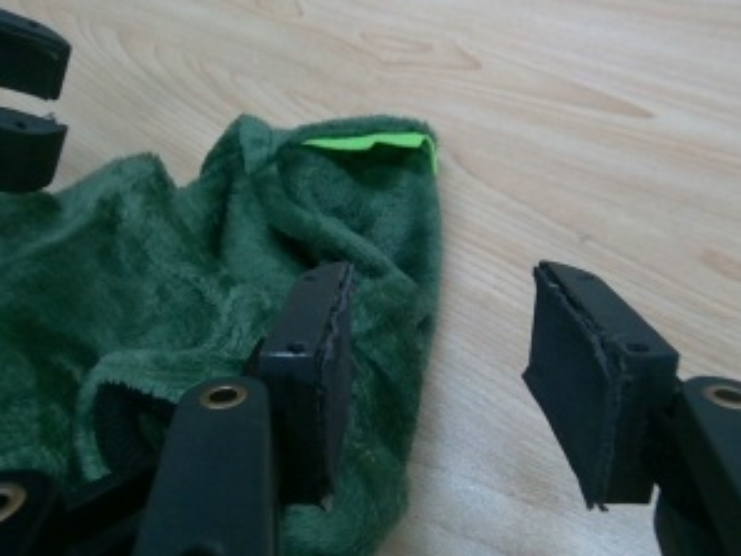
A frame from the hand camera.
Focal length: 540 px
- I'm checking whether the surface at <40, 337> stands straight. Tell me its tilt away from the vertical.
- About 51°
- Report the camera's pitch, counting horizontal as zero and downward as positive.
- About 56°
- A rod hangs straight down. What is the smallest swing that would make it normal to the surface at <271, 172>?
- About 20°
